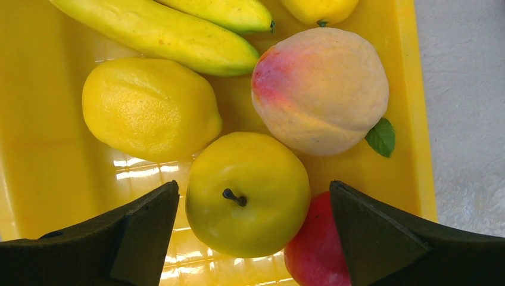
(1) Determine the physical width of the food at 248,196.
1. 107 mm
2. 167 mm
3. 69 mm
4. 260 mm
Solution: 3. 69 mm
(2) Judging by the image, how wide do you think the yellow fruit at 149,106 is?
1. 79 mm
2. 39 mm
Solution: 1. 79 mm
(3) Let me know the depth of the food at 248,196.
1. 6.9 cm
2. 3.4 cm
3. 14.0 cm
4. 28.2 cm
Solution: 3. 14.0 cm
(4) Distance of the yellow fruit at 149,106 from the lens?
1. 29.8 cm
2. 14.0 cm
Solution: 2. 14.0 cm
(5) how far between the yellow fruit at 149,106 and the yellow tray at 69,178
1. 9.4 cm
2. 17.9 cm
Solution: 1. 9.4 cm
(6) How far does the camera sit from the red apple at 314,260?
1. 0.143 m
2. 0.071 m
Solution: 1. 0.143 m
